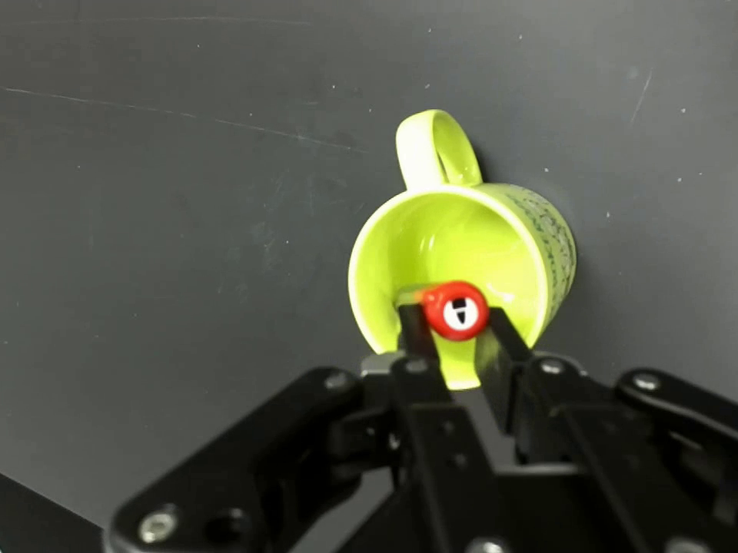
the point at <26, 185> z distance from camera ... 494 mm
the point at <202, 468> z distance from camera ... 93 mm
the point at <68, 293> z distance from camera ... 494 mm
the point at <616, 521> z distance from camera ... 79 mm
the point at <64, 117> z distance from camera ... 456 mm
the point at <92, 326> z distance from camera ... 486 mm
